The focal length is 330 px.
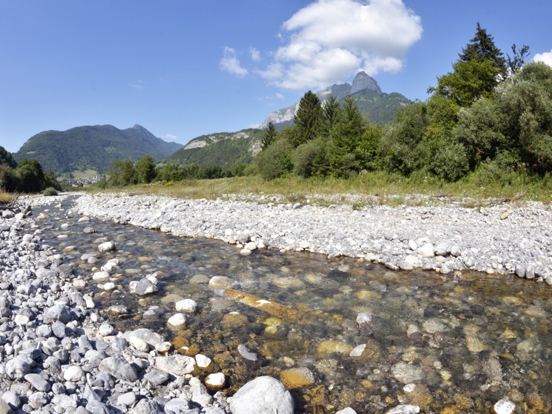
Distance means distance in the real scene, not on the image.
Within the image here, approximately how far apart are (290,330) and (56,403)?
330cm

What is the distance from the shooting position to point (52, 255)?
898 cm

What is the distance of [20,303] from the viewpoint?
507 centimetres

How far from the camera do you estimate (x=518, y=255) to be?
331 inches

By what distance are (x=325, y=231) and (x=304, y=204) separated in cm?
617

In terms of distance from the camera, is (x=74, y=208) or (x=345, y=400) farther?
(x=74, y=208)

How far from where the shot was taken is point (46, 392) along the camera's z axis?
10.1 ft

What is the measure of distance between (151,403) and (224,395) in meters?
0.87

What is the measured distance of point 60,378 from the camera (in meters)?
3.41

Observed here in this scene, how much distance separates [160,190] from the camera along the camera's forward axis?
30.0 m

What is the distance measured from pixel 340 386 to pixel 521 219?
445 inches

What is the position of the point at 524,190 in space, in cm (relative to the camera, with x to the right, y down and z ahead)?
(1238, -83, 1695)

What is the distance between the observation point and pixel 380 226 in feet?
37.0

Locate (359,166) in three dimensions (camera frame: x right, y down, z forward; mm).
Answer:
(7176, -3473, 28503)

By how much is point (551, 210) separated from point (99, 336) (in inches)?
611

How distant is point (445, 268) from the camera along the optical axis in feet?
26.7

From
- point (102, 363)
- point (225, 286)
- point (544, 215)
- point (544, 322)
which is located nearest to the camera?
point (102, 363)

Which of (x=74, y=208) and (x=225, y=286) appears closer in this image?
(x=225, y=286)

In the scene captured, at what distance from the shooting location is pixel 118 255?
31.2 feet

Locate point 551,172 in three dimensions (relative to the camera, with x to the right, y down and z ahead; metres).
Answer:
(14.59, -1.83, 18.06)

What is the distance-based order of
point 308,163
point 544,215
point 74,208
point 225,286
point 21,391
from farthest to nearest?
point 308,163 > point 74,208 > point 544,215 > point 225,286 > point 21,391

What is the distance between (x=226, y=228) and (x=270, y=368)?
8.27 m

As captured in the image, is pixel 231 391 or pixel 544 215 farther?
pixel 544 215
